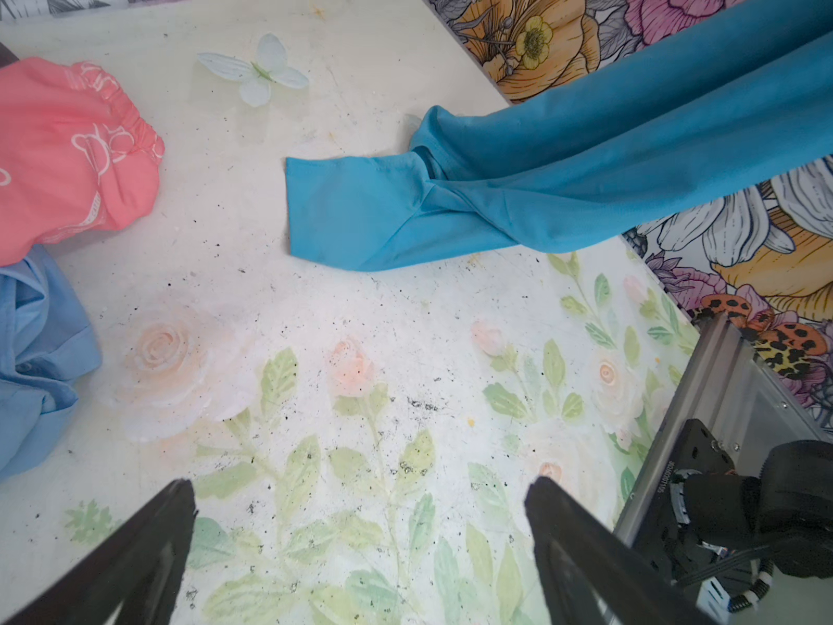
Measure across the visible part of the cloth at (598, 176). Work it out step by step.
Real size ≈ 13.0 cm
Edges: (567, 84), (618, 233)
Apparent size = √((618 - 567)² + (233 - 84)²) = 157 px
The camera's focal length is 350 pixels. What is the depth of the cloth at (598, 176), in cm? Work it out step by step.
Depth = focal length · real size / apparent size = 350 · 13.0 / 157 = 29.0 cm
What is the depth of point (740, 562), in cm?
33.0
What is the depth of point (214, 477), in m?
0.25
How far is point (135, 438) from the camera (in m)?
0.25
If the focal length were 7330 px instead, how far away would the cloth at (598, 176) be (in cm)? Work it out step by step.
Depth = focal length · real size / apparent size = 7330 · 13.0 / 157 = 606.9 cm
